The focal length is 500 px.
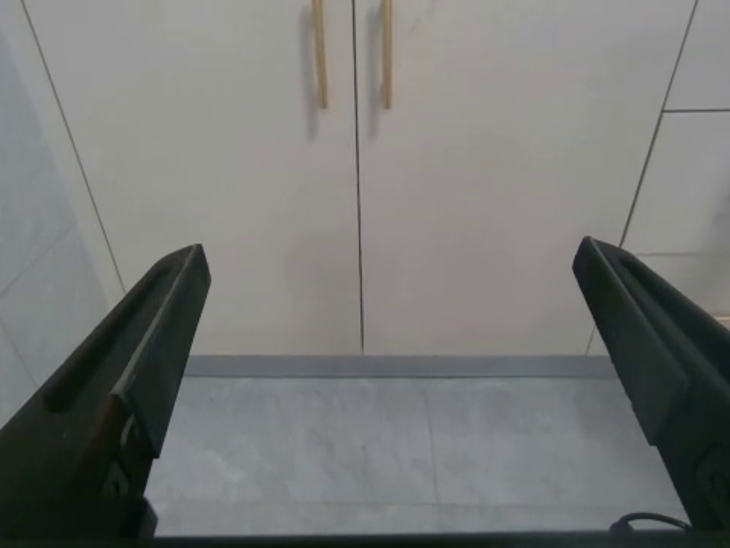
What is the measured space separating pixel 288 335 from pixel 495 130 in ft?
1.650

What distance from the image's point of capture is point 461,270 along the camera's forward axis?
823 mm

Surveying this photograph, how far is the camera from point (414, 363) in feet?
3.307

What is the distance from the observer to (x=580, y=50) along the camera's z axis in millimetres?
625

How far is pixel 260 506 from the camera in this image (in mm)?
822

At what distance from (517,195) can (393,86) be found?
0.818ft

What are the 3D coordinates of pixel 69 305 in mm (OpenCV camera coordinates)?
(-458, 48, 749)

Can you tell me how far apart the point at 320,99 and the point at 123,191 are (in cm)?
33.6

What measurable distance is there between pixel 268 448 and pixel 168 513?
19.8 centimetres

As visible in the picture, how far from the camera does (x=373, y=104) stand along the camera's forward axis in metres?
0.666

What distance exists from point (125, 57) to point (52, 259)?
0.309 metres

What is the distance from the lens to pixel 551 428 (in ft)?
3.035

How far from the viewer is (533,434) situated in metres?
0.916

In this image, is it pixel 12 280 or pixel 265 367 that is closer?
pixel 12 280

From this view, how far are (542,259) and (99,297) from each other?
29.45 inches

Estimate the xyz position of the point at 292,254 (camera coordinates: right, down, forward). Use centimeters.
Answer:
(-11.9, -3.1, 80.8)

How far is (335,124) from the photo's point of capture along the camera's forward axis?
0.683 meters

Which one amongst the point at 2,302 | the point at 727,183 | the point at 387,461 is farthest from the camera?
the point at 387,461

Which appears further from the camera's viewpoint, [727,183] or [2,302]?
[727,183]

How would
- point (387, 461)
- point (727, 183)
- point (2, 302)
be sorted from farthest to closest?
point (387, 461) → point (727, 183) → point (2, 302)

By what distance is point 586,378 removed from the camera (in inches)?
39.76

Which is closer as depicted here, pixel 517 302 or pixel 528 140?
pixel 528 140

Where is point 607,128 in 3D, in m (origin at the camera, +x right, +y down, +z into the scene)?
(0.336, -0.201, 0.683)
